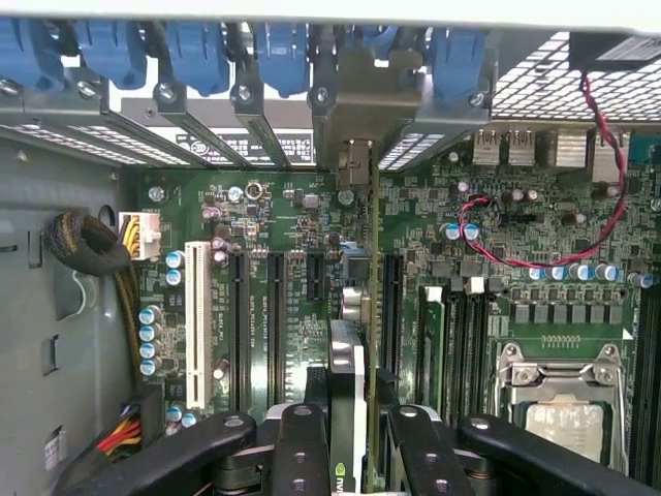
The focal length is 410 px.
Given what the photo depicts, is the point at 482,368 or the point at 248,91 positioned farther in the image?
the point at 482,368

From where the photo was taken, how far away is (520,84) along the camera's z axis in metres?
0.136

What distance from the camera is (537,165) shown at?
0.202m

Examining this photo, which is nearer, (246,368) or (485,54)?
(485,54)

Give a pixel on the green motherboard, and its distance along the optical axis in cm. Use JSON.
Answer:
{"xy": [280, 207], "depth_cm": 21.7}

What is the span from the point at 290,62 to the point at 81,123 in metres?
0.066

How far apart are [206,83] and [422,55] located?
0.177 feet

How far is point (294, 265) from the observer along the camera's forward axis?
219 mm

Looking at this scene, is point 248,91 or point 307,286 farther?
point 307,286

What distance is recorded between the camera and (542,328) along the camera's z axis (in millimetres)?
223

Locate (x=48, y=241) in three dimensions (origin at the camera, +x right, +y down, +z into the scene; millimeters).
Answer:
(-108, -4, 154)

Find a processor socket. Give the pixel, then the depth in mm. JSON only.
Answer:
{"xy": [563, 414], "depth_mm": 220}

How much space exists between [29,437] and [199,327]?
0.080 meters

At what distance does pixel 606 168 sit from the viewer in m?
0.189

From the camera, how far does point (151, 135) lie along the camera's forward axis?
140 millimetres

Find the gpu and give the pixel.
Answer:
(348, 357)

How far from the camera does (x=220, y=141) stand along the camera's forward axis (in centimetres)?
14.9

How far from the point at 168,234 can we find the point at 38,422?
0.101 meters

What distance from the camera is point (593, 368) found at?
0.223m

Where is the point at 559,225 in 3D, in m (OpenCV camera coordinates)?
(0.125, -0.015, 0.220)
